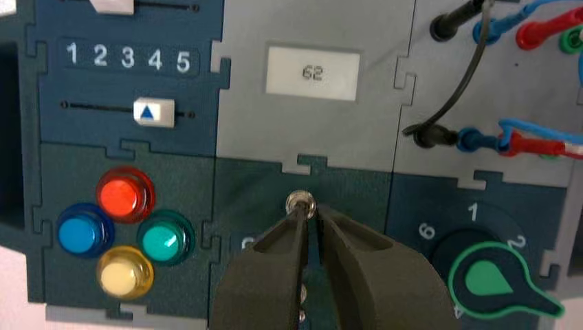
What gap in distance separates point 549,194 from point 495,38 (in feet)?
0.303

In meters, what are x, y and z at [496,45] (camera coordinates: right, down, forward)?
(0.109, -0.064, 0.156)

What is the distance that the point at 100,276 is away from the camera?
0.551 ft

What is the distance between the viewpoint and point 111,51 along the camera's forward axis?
158mm

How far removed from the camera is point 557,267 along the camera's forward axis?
0.172m

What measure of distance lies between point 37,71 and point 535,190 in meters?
0.283

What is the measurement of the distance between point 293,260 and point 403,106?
0.376 feet

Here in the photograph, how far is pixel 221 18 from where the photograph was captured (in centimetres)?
15.6

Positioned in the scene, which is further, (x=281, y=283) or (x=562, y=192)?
(x=562, y=192)

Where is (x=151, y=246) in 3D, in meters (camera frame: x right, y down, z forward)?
(-0.077, 0.044, 0.164)

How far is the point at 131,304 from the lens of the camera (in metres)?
0.179

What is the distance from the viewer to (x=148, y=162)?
167 millimetres

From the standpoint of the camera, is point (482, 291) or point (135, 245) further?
point (135, 245)

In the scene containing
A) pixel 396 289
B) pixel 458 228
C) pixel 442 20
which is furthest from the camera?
pixel 458 228

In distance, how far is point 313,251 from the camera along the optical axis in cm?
17.3

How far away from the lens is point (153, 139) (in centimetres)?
16.5

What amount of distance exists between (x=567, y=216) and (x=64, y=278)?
0.972 feet

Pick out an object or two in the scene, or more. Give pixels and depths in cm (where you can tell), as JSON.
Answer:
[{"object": "slider", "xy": [153, 113], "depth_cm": 14.8}, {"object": "green knob", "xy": [491, 280], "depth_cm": 15.2}, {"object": "top switch", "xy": [301, 201]}]
